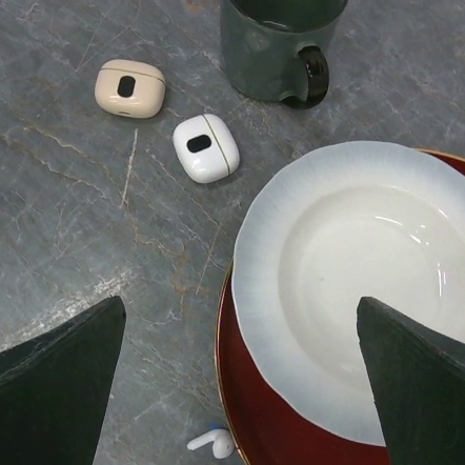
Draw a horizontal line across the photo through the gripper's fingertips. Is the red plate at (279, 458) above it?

No

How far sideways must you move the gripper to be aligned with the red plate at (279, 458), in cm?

Right by 2.5 cm

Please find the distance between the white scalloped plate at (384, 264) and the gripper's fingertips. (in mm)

About 191 mm

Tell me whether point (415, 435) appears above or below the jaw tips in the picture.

Below

